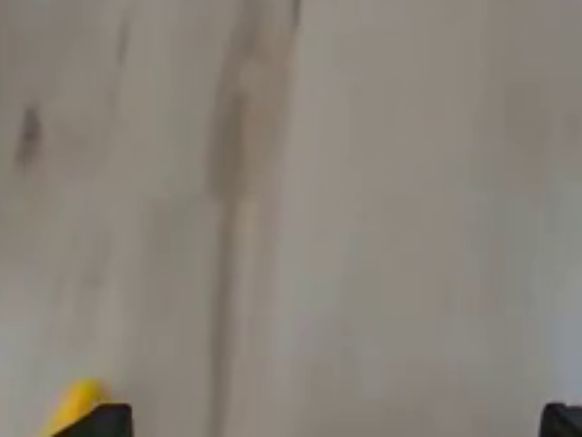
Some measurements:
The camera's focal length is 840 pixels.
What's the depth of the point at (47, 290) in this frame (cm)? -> 24.5 centimeters.
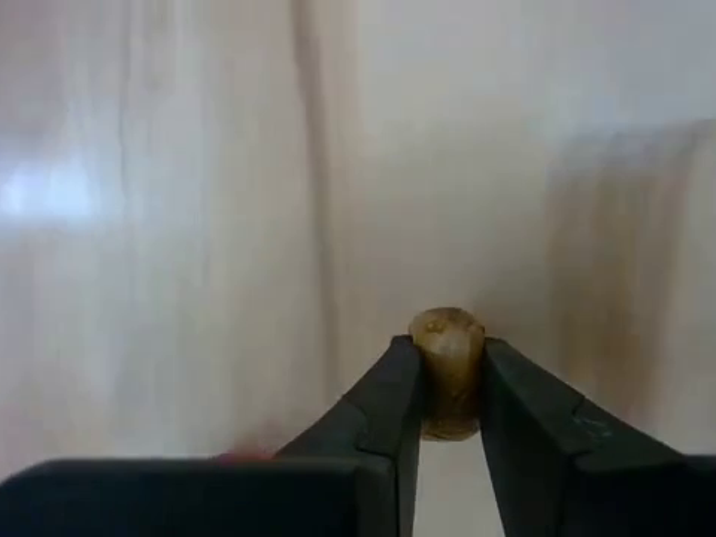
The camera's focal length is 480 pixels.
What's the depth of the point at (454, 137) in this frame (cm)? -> 11.1 centimeters.
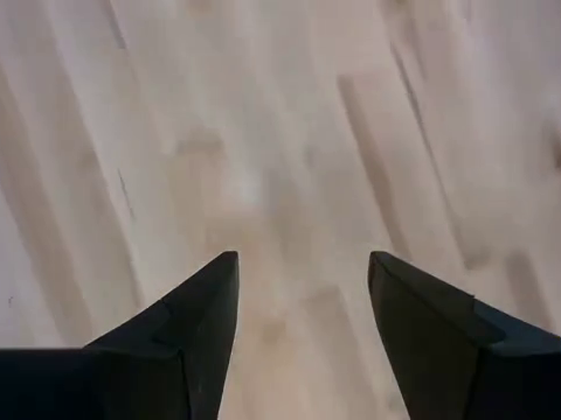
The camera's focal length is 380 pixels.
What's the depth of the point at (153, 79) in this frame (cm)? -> 26.7 centimeters.
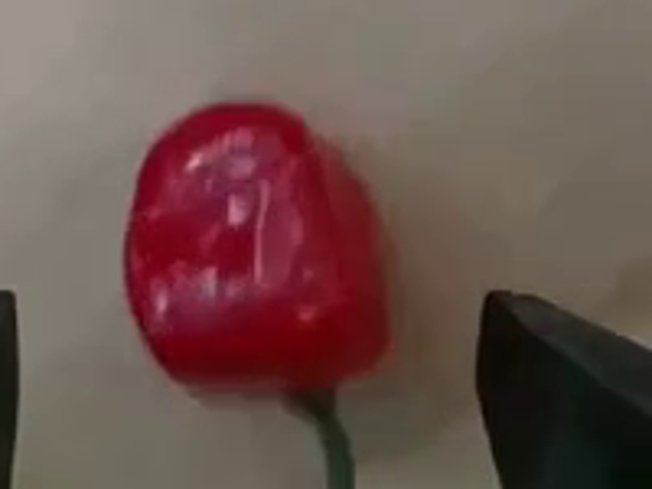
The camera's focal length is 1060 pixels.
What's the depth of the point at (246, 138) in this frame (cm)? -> 11.6 centimeters.
